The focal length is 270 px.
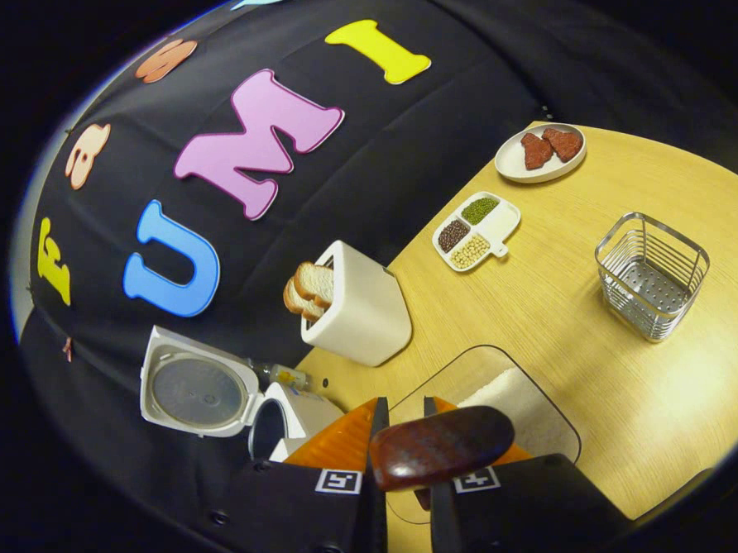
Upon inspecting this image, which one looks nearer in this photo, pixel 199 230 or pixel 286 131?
pixel 286 131

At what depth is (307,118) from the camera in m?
0.526

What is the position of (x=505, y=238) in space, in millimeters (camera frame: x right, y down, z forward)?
(214, -71, 382)

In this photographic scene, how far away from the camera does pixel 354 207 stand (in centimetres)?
66.0

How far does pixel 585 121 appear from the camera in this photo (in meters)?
0.495

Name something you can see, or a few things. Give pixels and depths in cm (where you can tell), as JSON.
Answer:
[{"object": "plate", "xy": [541, 152], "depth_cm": 37.6}, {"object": "wire chopstick holder", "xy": [650, 274]}, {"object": "rice cooker", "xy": [220, 393], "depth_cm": 41.9}, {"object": "wooden table", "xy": [601, 377], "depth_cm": 18.0}]

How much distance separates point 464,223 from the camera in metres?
0.479

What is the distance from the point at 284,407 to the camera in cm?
35.6

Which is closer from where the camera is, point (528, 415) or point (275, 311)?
point (528, 415)

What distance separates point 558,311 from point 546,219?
0.565 ft

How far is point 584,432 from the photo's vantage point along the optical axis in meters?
0.158

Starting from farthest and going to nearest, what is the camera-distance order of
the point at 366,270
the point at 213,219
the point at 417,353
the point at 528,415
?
the point at 213,219, the point at 366,270, the point at 417,353, the point at 528,415

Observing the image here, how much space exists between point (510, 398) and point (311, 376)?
561mm

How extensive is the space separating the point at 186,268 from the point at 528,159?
0.871 m

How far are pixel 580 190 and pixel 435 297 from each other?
1.084 feet

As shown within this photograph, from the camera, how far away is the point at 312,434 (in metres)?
0.280

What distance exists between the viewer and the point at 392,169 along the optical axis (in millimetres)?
630

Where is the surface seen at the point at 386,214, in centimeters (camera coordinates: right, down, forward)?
(4.4, -18.5, 68.6)
